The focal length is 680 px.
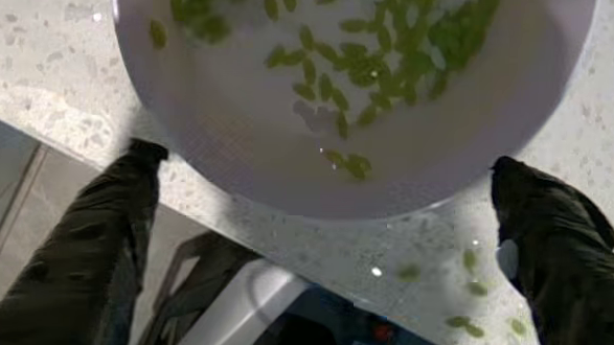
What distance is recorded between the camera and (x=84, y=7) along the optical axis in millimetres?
207

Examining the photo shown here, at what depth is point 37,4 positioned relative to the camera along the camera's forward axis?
0.205 metres

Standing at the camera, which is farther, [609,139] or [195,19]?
[609,139]

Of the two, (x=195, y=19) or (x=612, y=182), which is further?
(x=612, y=182)

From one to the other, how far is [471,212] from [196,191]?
3.89 inches

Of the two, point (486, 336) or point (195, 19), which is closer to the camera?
point (195, 19)

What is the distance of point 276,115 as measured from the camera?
0.211 m

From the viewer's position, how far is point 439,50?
0.688 feet

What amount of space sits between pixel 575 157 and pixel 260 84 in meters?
0.117

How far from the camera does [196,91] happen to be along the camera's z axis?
19.9cm

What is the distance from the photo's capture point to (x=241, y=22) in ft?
0.665

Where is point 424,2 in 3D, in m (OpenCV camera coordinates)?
(0.033, -0.049, 0.206)

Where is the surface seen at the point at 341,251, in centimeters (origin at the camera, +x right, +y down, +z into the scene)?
(1.2, 2.9, 25.1)

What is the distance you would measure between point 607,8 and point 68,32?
0.171 metres

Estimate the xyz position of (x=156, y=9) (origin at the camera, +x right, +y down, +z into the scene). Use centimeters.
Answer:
(-4.2, -4.4, 18.8)

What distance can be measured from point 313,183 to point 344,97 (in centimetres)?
2.9

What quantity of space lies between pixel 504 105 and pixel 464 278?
0.273 ft

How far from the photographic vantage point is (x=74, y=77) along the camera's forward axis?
214 mm

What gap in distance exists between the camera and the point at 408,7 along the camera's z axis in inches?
8.13

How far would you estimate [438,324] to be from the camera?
26.7 cm

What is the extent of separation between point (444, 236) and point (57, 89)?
144 millimetres
